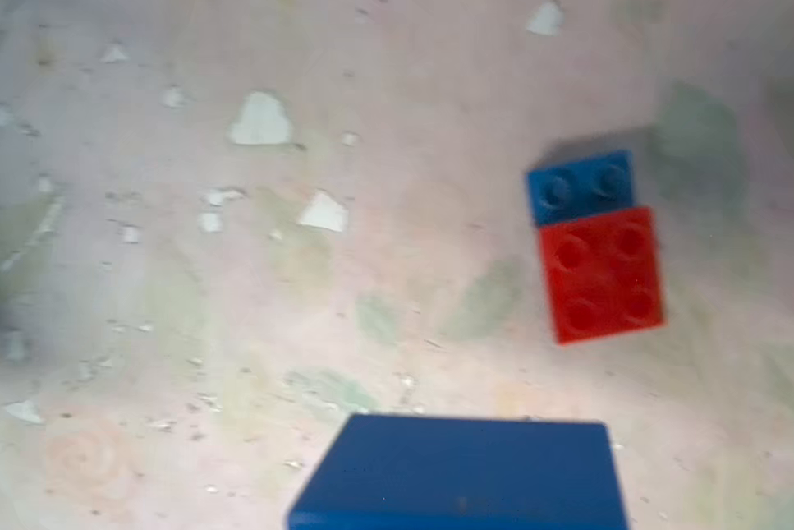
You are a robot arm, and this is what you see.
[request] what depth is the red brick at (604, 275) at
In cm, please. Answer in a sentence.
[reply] It's about 15 cm away.
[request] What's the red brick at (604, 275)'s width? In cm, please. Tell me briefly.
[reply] 3 cm wide.
